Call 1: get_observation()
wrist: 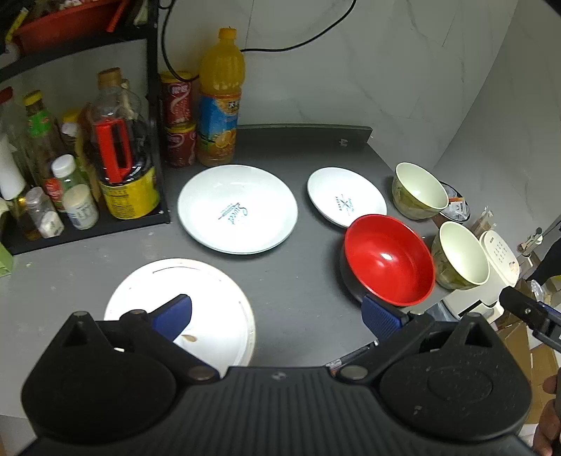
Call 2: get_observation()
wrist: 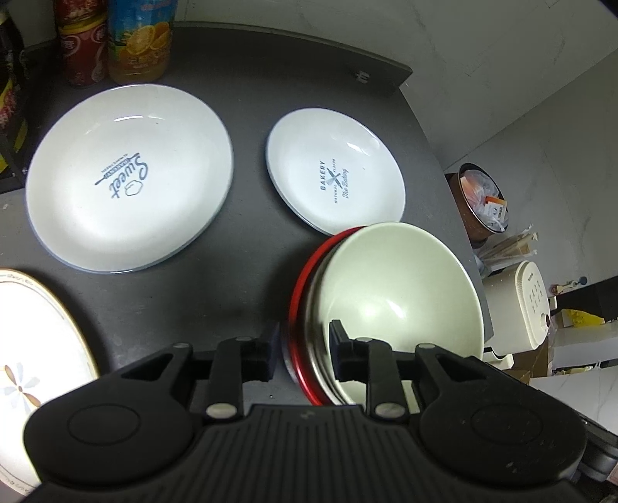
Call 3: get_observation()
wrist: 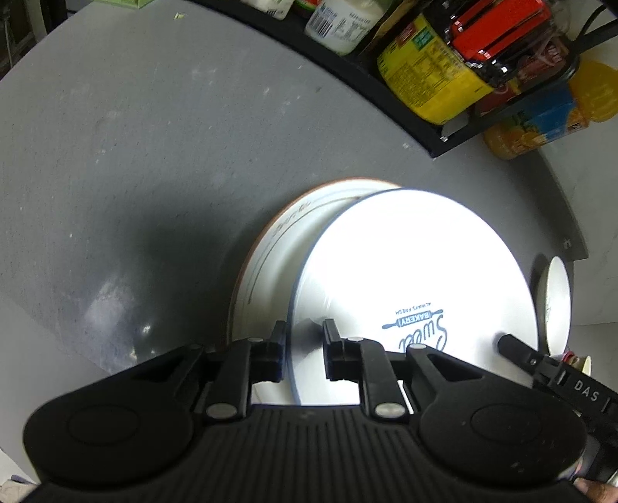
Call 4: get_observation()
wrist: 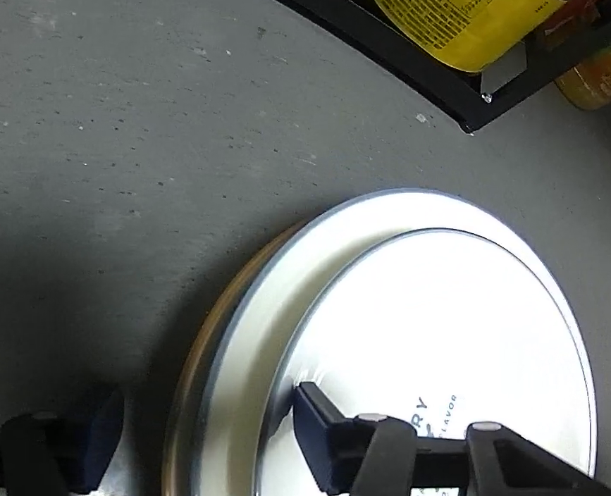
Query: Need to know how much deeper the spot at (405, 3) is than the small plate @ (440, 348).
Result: 4.2 cm
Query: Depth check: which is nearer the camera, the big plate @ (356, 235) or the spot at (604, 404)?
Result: The big plate @ (356, 235)
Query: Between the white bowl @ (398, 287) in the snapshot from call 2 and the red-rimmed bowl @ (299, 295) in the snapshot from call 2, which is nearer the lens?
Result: The red-rimmed bowl
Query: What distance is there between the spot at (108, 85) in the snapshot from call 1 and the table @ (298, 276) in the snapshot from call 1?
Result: 39.4 cm
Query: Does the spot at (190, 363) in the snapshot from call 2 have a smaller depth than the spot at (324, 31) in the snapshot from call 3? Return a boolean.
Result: True
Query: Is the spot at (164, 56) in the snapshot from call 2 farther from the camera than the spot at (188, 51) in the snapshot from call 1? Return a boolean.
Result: False
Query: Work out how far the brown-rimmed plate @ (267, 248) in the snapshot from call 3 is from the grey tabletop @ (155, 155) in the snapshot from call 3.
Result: 10.2 cm
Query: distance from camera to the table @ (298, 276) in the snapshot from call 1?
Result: 40.9 cm
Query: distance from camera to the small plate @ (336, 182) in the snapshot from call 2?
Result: 32.7 cm
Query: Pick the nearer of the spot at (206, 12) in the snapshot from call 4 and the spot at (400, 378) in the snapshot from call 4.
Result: The spot at (400, 378) in the snapshot from call 4
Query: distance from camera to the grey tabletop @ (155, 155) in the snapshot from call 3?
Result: 16.2 cm
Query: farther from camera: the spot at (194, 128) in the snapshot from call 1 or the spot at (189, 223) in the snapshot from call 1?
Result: The spot at (194, 128) in the snapshot from call 1
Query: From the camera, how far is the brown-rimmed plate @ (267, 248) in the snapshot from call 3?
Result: 14.6 cm
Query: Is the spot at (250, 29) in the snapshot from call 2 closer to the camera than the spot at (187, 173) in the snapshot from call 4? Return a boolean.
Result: False
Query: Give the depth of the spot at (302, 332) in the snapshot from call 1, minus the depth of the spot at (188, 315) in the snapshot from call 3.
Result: 19.4 cm
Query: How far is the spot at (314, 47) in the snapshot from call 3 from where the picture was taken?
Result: 21.3 cm
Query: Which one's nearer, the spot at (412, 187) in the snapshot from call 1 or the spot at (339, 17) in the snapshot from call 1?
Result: The spot at (339, 17) in the snapshot from call 1
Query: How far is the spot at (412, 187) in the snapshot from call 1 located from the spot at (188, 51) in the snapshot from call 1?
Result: 59.4 cm
